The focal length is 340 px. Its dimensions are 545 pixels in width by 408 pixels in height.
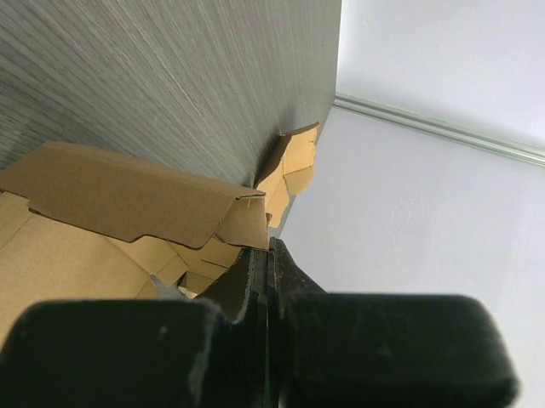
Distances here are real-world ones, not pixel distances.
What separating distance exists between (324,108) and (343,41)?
13.8 cm

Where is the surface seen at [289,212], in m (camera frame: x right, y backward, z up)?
(0.040, -0.814, -0.018)

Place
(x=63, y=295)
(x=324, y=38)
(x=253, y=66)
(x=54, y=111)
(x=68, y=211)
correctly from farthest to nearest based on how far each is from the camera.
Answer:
1. (x=324, y=38)
2. (x=253, y=66)
3. (x=63, y=295)
4. (x=54, y=111)
5. (x=68, y=211)

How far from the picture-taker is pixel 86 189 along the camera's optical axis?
0.121 metres

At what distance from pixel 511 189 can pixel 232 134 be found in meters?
0.750

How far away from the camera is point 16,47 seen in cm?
11.7

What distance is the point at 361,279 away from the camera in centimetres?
76.0

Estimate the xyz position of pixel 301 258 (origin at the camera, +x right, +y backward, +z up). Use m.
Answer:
(0.065, -0.787, -0.125)

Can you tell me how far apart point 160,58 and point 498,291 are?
2.678 feet

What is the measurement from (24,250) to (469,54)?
0.709m

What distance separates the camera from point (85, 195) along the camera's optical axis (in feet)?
0.391

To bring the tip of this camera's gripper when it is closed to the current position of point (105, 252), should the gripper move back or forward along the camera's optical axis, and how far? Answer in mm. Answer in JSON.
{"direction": "forward", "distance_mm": 45}

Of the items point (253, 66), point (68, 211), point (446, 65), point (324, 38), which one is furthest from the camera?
point (446, 65)

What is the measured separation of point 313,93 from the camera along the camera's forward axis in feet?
1.939

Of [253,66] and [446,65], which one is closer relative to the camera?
[253,66]

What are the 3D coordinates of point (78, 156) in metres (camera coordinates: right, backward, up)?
(-0.076, -0.129, 0.019)

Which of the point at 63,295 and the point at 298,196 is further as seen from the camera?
the point at 298,196

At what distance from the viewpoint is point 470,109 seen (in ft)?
2.415

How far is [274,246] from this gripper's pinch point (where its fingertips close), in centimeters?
1.6

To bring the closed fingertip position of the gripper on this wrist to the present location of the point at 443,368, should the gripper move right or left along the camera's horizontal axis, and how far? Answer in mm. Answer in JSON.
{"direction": "right", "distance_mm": 19}

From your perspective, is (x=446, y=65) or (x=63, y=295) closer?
(x=63, y=295)

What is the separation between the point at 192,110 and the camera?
23.8 cm

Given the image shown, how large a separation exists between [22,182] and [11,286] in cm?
5.8

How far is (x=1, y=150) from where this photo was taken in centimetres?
12.3

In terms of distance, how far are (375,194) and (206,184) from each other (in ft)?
2.402

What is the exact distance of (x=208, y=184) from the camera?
12.7 centimetres

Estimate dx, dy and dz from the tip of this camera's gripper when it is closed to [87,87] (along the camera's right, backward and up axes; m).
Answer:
(-0.081, 0.000, 0.071)
